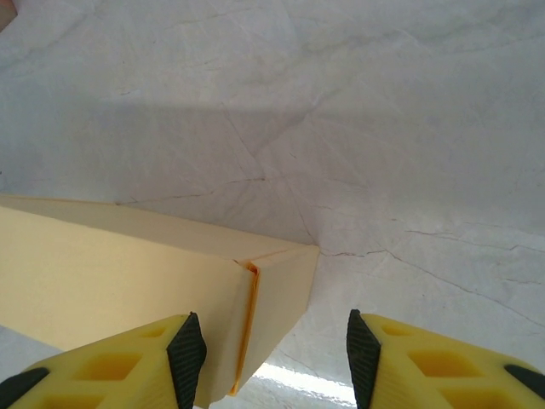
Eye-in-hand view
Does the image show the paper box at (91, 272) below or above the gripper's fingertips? above
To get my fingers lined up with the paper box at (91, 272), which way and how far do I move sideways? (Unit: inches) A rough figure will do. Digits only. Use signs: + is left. 3
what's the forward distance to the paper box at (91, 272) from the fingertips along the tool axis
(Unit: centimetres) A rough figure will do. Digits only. 3
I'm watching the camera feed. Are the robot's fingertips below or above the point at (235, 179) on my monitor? below
